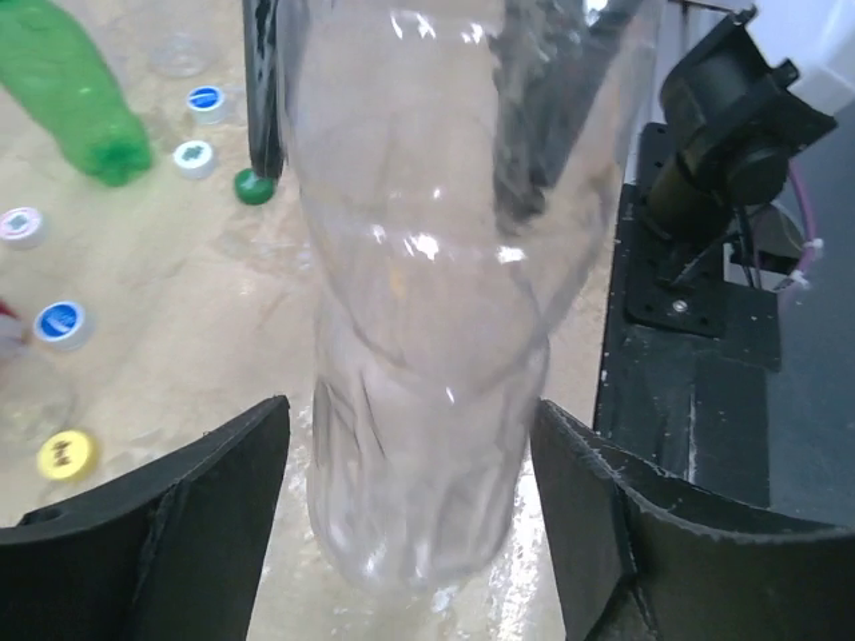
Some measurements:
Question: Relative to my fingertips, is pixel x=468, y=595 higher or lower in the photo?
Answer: lower

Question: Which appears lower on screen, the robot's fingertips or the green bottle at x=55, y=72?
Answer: the robot's fingertips

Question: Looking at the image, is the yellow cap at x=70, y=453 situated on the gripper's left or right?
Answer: left

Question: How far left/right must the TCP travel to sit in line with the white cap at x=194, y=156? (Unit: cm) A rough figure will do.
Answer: 18 centimetres left

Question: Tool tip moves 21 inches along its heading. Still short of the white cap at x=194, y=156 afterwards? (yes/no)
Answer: no

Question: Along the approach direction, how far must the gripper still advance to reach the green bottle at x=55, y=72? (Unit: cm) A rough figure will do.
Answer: about 25 centimetres

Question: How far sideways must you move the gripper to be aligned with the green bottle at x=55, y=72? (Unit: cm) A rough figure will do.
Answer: 23 centimetres left

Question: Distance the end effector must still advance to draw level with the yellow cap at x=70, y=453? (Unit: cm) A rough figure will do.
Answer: about 7 centimetres

